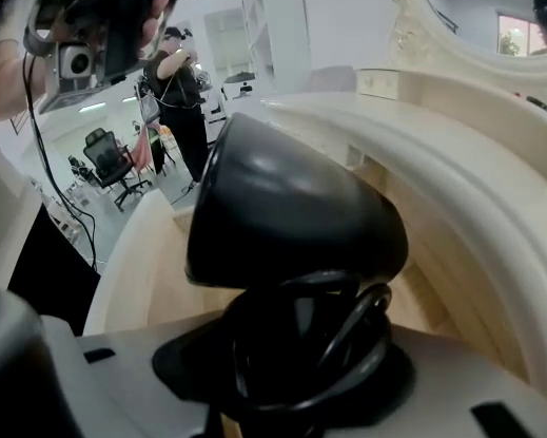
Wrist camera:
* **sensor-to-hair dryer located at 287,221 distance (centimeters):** 8
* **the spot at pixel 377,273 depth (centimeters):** 10
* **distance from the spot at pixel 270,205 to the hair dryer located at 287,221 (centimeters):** 1
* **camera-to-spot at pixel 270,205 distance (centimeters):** 8
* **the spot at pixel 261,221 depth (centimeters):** 7
